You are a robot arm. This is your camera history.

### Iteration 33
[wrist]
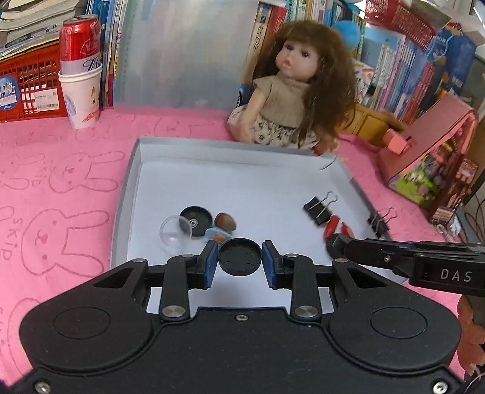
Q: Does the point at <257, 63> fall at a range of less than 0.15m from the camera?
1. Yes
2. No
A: 2
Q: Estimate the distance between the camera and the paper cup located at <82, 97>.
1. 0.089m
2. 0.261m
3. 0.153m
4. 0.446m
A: 2
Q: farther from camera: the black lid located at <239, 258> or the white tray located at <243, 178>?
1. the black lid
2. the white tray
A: 2
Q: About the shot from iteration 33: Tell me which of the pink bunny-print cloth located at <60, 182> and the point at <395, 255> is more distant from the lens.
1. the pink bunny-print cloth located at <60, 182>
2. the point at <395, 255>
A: 1
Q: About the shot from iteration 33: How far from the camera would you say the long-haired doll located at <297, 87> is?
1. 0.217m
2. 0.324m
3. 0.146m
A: 2

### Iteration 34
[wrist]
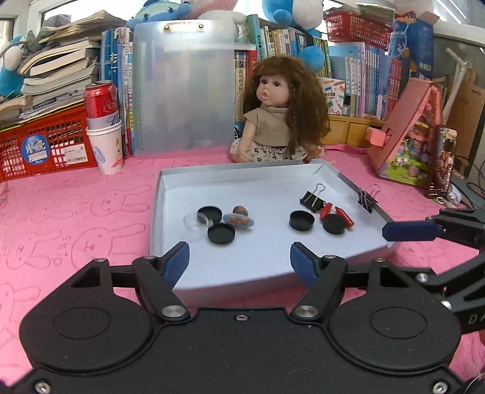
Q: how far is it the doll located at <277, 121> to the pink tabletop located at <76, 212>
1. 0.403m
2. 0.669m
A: 1
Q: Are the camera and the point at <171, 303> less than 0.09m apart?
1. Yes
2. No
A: 1

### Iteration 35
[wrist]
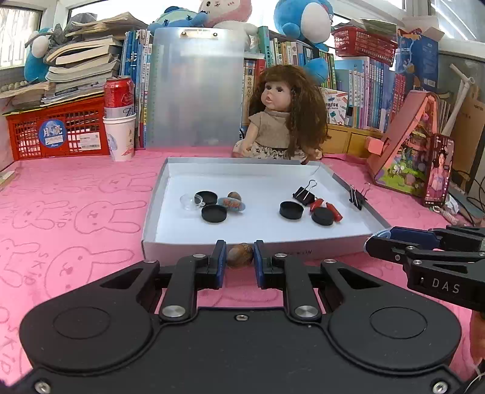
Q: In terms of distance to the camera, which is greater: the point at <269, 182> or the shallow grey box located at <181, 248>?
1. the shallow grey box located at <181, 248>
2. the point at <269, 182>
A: 2
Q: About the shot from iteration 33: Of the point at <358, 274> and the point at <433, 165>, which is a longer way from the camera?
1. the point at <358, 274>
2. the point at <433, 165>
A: 2
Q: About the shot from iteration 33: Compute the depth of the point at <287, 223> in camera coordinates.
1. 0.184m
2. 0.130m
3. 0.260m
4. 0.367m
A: 3
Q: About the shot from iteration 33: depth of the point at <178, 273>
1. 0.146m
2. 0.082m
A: 2
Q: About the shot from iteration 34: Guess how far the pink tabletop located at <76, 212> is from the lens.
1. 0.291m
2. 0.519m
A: 1
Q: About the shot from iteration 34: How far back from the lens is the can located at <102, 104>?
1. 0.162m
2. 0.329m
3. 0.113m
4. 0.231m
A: 2
